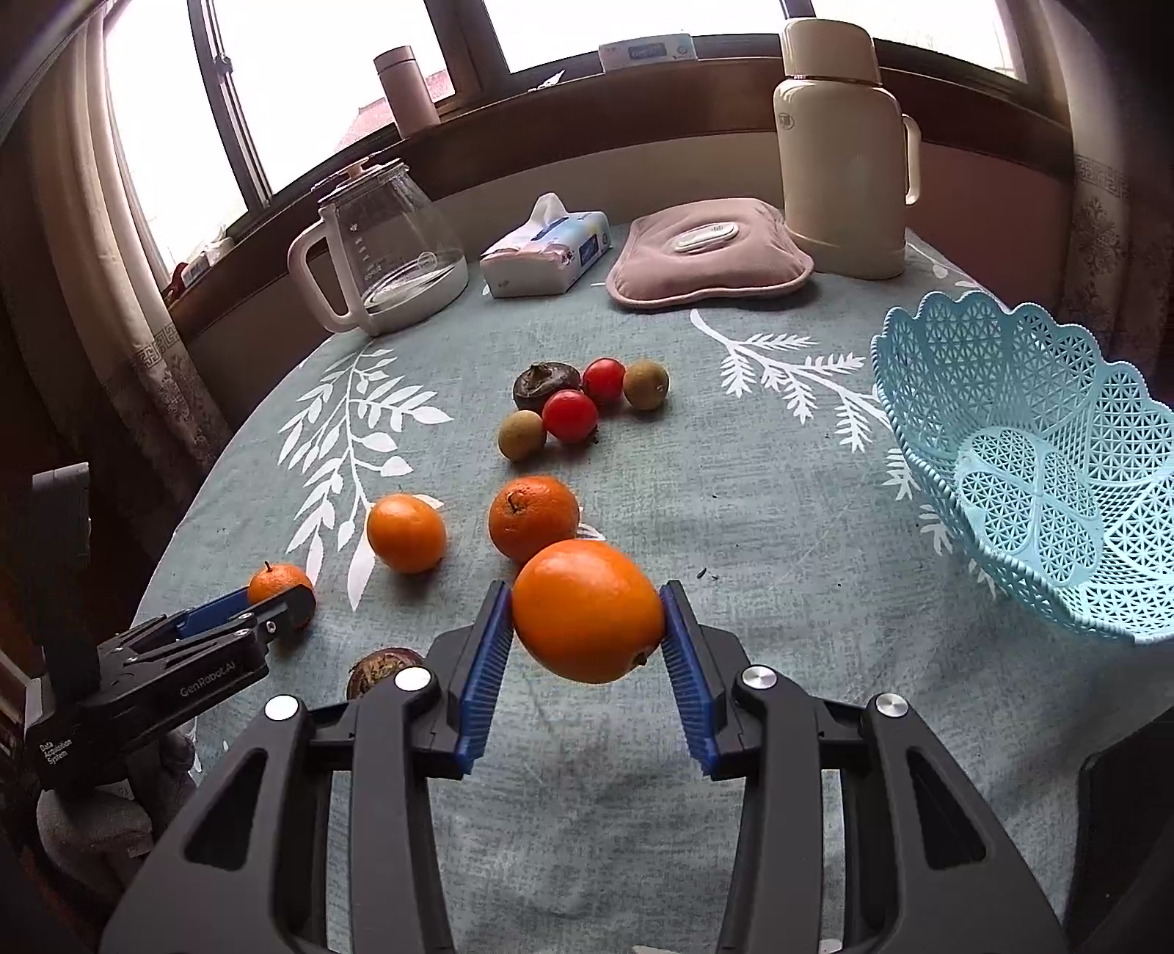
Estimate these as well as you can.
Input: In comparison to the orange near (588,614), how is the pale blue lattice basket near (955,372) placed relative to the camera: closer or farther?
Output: farther
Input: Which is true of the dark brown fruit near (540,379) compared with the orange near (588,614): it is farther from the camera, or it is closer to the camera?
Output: farther
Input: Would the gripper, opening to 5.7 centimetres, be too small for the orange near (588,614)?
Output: No
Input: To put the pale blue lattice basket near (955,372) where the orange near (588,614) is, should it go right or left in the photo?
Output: left
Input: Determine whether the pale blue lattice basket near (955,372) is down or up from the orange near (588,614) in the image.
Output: up
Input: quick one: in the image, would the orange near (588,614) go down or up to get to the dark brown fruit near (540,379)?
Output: up
